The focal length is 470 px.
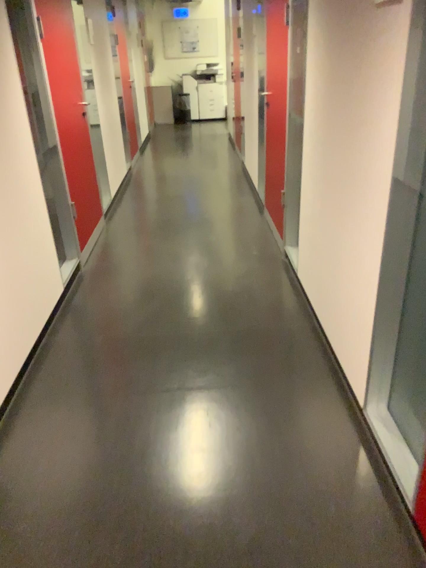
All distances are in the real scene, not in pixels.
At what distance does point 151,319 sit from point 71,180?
132 centimetres

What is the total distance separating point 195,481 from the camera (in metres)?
1.69

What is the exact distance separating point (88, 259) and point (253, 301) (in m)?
1.42

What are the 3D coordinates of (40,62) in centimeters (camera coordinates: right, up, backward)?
(-102, 128, -278)

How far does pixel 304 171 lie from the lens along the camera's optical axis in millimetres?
2742

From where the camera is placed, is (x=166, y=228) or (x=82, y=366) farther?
(x=166, y=228)

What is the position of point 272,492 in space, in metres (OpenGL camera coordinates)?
(0.21, -0.75, -1.63)

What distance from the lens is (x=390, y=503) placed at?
1.56 m

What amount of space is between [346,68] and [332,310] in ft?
3.33

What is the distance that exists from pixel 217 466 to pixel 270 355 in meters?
0.76

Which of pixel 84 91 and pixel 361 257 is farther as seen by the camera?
pixel 84 91

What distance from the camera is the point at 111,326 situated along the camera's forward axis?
8.85ft

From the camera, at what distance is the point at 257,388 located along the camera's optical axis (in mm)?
2139

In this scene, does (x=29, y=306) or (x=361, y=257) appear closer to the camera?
(x=361, y=257)

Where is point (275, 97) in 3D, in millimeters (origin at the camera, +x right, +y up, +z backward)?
(457, 1306, -3383)

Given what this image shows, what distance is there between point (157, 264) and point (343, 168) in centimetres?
186

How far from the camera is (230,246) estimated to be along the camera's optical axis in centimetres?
374

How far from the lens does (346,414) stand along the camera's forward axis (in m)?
1.95

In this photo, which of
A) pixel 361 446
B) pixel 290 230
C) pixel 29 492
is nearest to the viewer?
pixel 29 492

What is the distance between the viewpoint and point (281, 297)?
2912 millimetres

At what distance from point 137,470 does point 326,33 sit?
1.99 metres

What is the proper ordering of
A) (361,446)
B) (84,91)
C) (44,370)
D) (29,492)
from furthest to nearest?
(84,91), (44,370), (361,446), (29,492)

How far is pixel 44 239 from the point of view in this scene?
103 inches
